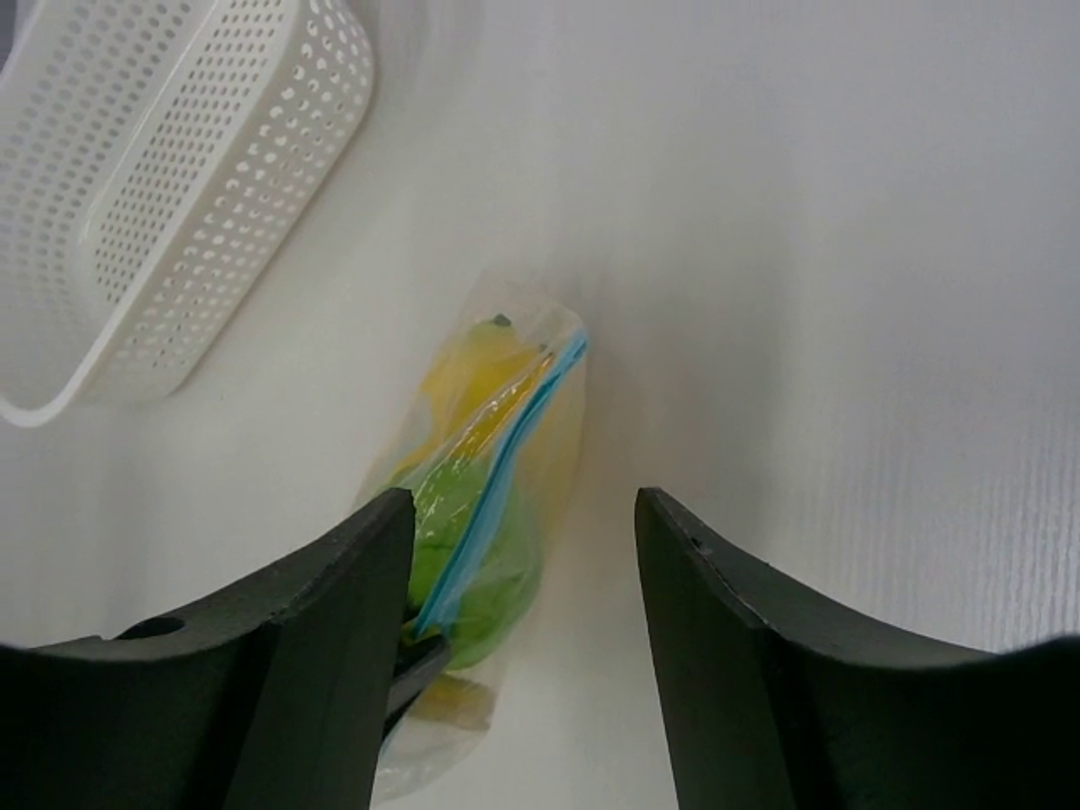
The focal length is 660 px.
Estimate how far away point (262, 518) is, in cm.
42.3
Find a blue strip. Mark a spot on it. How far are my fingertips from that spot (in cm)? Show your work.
Where the fingertips would meet: pixel (523, 500), depth ≈ 14.9 cm
Blue strip: pixel (444, 599), depth ≈ 19.2 cm
Forward = object depth − fingertip depth = 19.2 − 14.9 = 4.3 cm
Right of the fingertips ≈ -2.4 cm
Down from the fingertips ≈ 3.5 cm
Total distance = √(forward² + right² + down²) = √(4.3² + (-2.4)² + 3.5²) = 6.0 cm
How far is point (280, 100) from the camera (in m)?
0.341
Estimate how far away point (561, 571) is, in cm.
32.3
